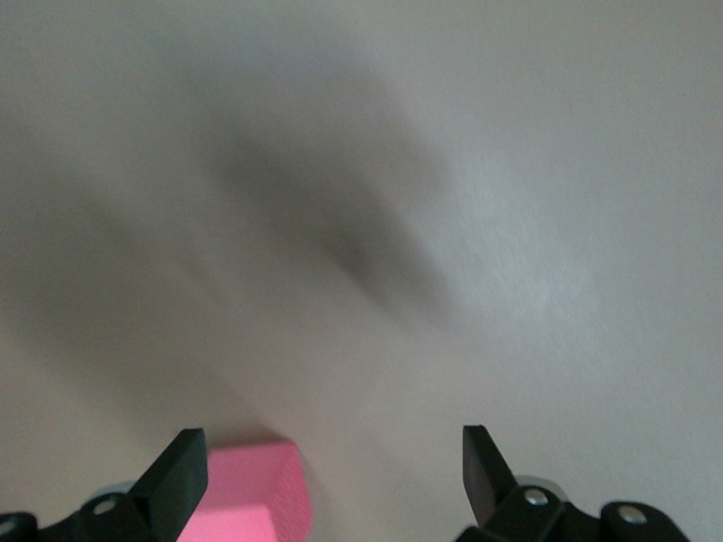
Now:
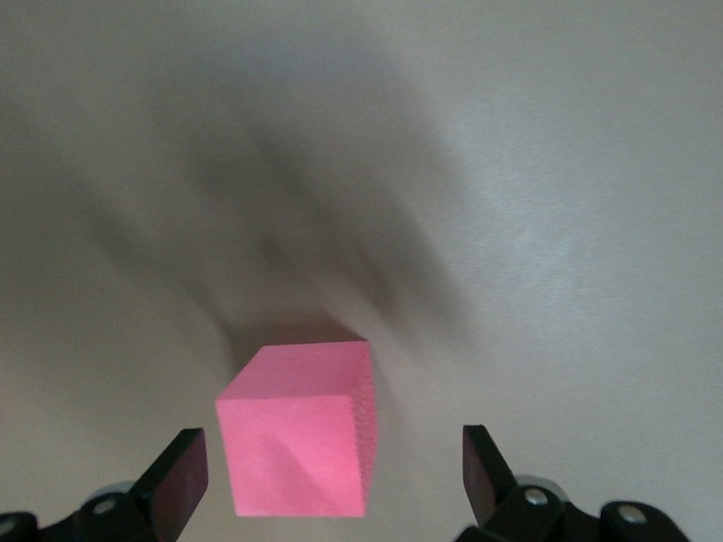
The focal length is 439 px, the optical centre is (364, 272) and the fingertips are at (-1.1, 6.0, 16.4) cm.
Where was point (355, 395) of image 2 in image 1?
[274, 500]
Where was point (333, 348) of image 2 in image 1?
[261, 453]
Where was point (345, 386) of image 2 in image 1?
[264, 494]
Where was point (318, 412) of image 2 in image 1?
[241, 522]
